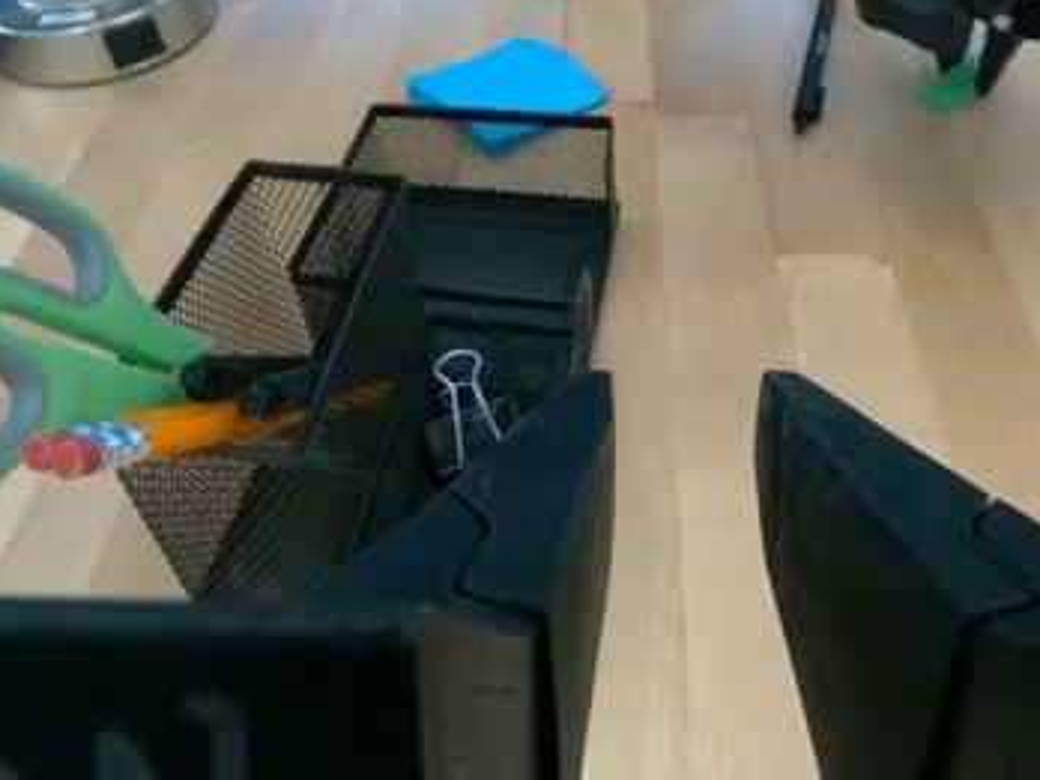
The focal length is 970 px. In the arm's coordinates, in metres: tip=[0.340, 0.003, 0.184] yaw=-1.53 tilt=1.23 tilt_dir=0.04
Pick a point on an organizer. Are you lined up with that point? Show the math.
Organizer: at (291, 282)
Spot straight below the gripper: below the image
Error right in the image ≈ -0.105 m
Error up in the image ≈ 0.166 m
Image right, in the arm's axes = (cos(yaw), sin(yaw)) = (cos(-1.53), sin(-1.53)) = (0.041, -0.999)
Image up, in the arm's axes = (-sin(yaw), cos(yaw)) = (0.999, 0.041)
Move = error right × image right + error up × image up = -0.105 × (0.041, -0.999) + 0.166 × (0.999, 0.041) = (0.162, 0.112) m
Target = tip + move = (0.340, 0.003) + (0.162, 0.112) = (0.502, 0.115) m
Distance to move = √(0.162² + 0.112²) = 0.197 m
Lined up (within 0.02 m)? 0.197 ≥ 0.02, so no
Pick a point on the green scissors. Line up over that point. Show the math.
Green scissors: at (73, 387)
Spot straight below the gripper: below the image
Error right in the image ≈ -0.119 m
Error up in the image ≈ 0.069 m
Image right, in the arm's axes = (cos(yaw), sin(yaw)) = (cos(-1.53), sin(-1.53)) = (0.041, -0.999)
Image up, in the arm's axes = (-sin(yaw), cos(yaw)) = (0.999, 0.041)
Move = error right × image right + error up × image up = -0.119 × (0.041, -0.999) + 0.069 × (0.999, 0.041) = (0.064, 0.122) m
Target = tip + move = (0.340, 0.003) + (0.064, 0.122) = (0.404, 0.125) m
Distance to move = √(0.064² + 0.122²) = 0.138 m
Already lined up (within 0.02 m)? 0.138 ≥ 0.02, so no
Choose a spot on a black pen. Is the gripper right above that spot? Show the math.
Black pen: at (811, 94)
Spot straight below the gripper: below the image
Error right in the image ≈ 0.103 m
Error up in the image ≈ 0.348 m
Image right, in the arm's axes = (cos(yaw), sin(yaw)) = (cos(-1.53), sin(-1.53)) = (0.041, -0.999)
Image up, in the arm's axes = (-sin(yaw), cos(yaw)) = (0.999, 0.041)
Move = error right × image right + error up × image up = 0.103 × (0.041, -0.999) + 0.348 × (0.999, 0.041) = (0.352, -0.089) m
Target = tip + move = (0.340, 0.003) + (0.352, -0.089) = (0.692, -0.086) m
Distance to move = √(0.352² + (-0.089)²) = 0.363 m
Lined up (within 0.02 m)? 0.363 ≥ 0.02, so no
